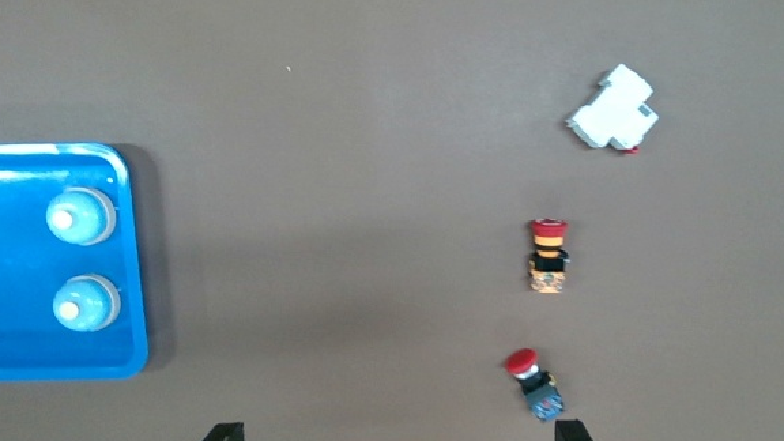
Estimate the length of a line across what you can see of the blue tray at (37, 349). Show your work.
Real size ≈ 26.5 cm
Edge pixels: (72, 143), (72, 379)
Size in the image = 379 − 143 = 236 px
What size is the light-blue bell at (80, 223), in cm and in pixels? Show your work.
Real size ≈ 6.0 cm
Edge pixels: (80, 188), (80, 244)
Size in the image = 244 − 188 = 56 px
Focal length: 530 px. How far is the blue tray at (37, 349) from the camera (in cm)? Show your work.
Distance = focal length × real size / size in the image = 530 × 26.5 / 236 = 59.5 cm
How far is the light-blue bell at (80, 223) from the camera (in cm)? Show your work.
Distance = focal length × real size / size in the image = 530 × 6.0 / 56 = 56.8 cm
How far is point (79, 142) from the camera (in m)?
0.578
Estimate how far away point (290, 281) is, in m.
0.598
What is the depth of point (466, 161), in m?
0.573
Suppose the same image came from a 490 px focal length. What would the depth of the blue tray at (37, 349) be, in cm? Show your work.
Distance = focal length × real size / size in the image = 490 × 26.5 / 236 = 55.0 cm
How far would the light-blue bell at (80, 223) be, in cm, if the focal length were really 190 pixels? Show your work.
Distance = focal length × real size / size in the image = 190 × 6.0 / 56 = 20.4 cm
